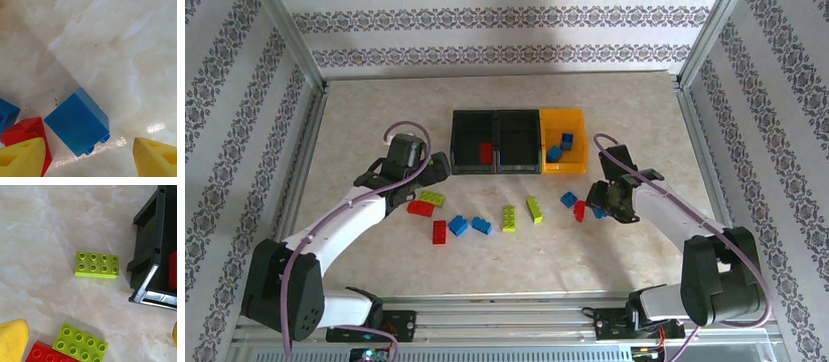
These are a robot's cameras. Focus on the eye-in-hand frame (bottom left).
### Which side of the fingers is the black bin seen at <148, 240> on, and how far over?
Right: 6.5 centimeters.

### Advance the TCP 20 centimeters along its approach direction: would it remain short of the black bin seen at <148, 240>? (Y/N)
N.

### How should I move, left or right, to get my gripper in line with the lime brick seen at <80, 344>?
Left.

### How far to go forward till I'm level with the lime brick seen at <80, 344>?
5.2 centimeters.

